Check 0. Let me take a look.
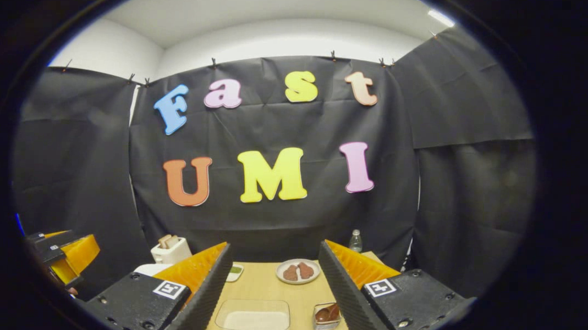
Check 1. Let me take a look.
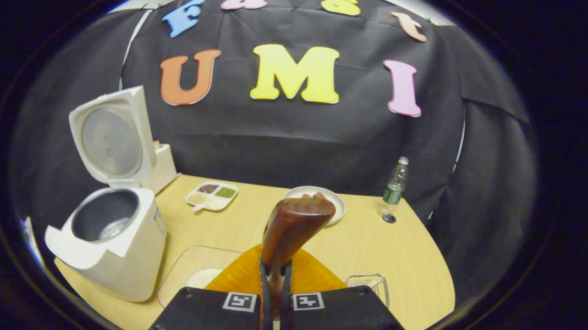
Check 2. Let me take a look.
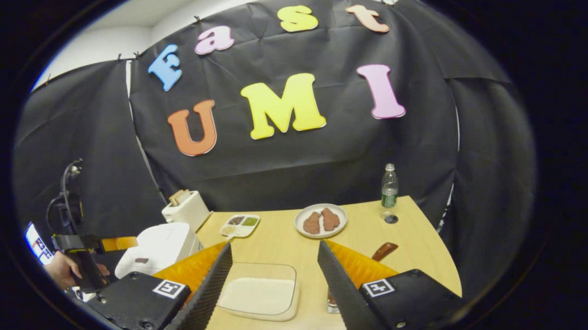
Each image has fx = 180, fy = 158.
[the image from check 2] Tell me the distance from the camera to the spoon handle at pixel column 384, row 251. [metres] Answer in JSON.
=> {"estimate_m": 0.246}
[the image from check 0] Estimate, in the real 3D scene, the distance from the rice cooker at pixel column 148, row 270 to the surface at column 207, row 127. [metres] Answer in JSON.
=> {"estimate_m": 0.901}
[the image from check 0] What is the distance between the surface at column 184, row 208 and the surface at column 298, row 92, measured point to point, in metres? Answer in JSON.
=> {"estimate_m": 1.059}
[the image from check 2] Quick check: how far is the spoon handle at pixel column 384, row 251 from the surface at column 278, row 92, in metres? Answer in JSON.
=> {"estimate_m": 0.796}
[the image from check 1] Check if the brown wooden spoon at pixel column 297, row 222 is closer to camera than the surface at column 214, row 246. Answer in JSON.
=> {"estimate": true}
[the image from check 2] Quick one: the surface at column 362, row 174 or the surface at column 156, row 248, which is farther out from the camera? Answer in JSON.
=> {"estimate": "surface at column 362, row 174"}
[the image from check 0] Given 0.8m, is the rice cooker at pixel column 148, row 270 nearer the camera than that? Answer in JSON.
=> {"estimate": true}
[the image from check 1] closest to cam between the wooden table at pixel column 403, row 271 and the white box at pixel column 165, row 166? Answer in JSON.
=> {"estimate": "wooden table"}
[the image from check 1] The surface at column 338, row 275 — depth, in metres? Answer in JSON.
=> {"estimate_m": 0.301}
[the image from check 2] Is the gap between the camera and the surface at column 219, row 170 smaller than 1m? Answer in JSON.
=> {"estimate": true}
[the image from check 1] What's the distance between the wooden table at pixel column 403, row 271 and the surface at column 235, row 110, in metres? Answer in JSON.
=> {"estimate_m": 0.835}
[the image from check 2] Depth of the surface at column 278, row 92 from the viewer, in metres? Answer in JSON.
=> {"estimate_m": 0.768}
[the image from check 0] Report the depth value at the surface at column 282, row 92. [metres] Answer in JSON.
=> {"estimate_m": 1.026}
